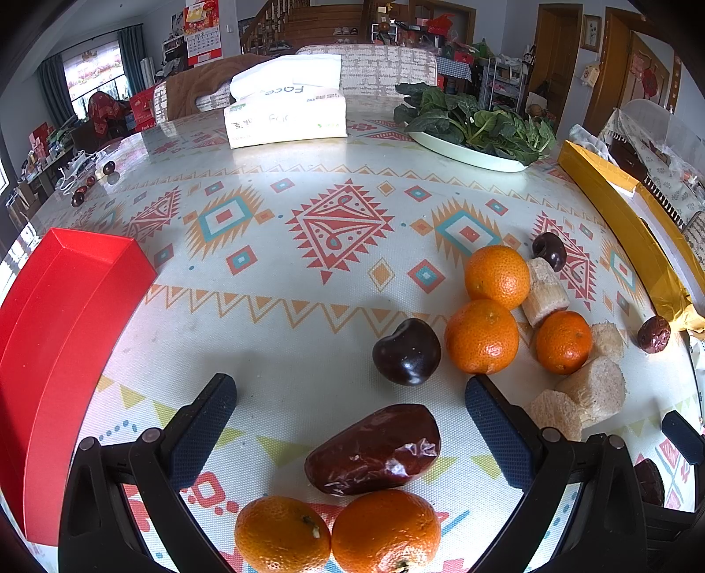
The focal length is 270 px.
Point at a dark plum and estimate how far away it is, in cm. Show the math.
Pixel: (408, 351)
Edges: (382, 375), (436, 334)
Apparent size = sqrt((436 - 382)^2 + (375 - 334)^2) = 68 px
True size ≈ 2.7 cm
Distance = focal length * true size / apparent size = 270 * 2.7 / 68 = 10.7 cm
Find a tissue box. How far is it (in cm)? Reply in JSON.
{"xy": [286, 113], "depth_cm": 23.8}
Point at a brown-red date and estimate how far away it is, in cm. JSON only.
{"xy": [375, 448], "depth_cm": 7.4}
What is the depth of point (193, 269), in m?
0.156
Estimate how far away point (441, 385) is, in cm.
11.4
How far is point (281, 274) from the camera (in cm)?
15.3
